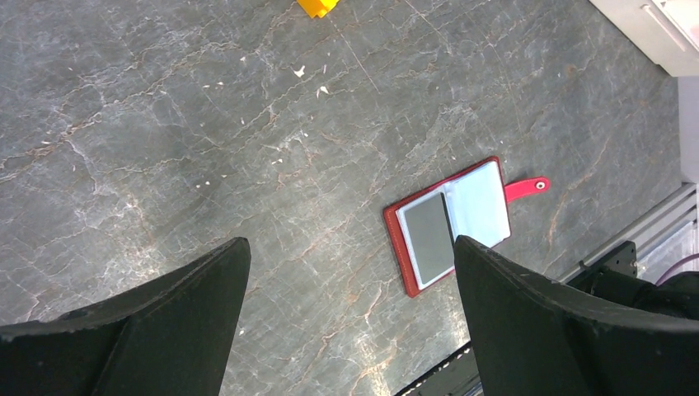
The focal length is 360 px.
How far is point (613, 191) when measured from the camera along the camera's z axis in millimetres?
525

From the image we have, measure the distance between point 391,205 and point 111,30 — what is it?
10.31 inches

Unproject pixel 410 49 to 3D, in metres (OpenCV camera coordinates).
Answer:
(0.053, -0.144, 0.341)

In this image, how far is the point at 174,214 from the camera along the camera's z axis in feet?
0.893

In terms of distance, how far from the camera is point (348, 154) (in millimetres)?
328

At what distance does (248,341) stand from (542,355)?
285mm

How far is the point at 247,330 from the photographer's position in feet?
1.019

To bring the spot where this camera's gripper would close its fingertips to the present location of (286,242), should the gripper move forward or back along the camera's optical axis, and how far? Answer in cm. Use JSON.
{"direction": "forward", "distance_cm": 16.6}

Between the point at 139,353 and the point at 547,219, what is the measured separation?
0.494 m

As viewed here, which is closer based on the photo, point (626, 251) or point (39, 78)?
point (39, 78)

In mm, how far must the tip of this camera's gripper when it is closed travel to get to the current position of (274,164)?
171

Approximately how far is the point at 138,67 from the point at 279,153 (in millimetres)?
116

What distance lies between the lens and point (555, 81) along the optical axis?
1.431ft

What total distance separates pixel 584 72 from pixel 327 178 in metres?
0.377

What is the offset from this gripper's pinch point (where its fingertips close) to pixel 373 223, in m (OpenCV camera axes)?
(0.020, 0.006, 0.202)

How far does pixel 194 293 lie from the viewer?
97mm

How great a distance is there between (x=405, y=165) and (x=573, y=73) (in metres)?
0.274

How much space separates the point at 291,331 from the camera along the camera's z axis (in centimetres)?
32.9

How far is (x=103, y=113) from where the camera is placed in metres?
0.244

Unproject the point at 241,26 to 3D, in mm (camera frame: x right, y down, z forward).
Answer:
(-88, -133, 274)

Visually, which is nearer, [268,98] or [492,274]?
[492,274]

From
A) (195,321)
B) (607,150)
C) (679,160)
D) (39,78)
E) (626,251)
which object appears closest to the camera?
(195,321)

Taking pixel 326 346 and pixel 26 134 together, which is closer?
pixel 26 134

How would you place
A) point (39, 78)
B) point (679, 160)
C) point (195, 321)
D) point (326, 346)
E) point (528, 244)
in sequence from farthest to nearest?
point (679, 160) > point (528, 244) > point (326, 346) > point (39, 78) > point (195, 321)

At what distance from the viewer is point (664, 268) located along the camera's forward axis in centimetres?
62.4

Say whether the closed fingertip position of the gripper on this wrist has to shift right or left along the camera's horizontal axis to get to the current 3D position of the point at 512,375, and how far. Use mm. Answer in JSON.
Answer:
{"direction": "right", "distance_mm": 44}

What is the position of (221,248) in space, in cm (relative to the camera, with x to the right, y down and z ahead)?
(-4.7, 1.7, 12.6)
